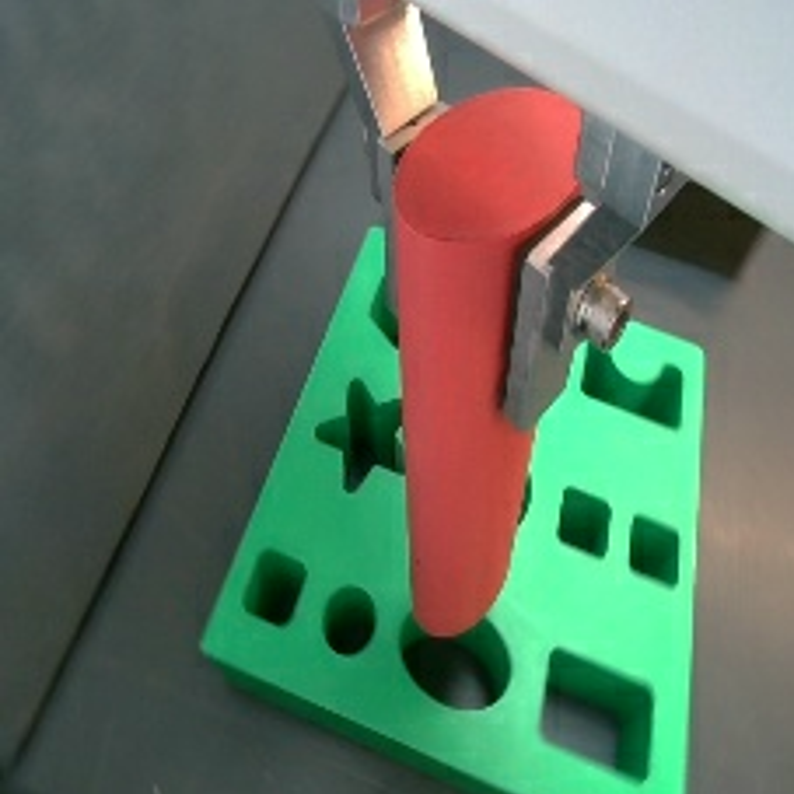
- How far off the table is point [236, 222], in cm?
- It's 2.4 cm up.
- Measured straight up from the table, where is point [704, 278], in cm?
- It's 0.0 cm up.
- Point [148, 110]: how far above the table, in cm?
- Its height is 8.3 cm.
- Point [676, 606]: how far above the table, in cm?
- Its height is 5.0 cm.
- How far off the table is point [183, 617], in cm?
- Its height is 0.0 cm.
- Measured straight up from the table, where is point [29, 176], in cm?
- It's 10.3 cm up.
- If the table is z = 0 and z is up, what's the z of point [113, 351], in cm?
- Its height is 4.6 cm.
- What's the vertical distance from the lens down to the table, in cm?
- The camera is at 31.6 cm.
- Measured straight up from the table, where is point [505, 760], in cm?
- It's 5.0 cm up.
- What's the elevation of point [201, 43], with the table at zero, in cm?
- It's 8.2 cm up.
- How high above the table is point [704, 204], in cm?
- Its height is 4.3 cm.
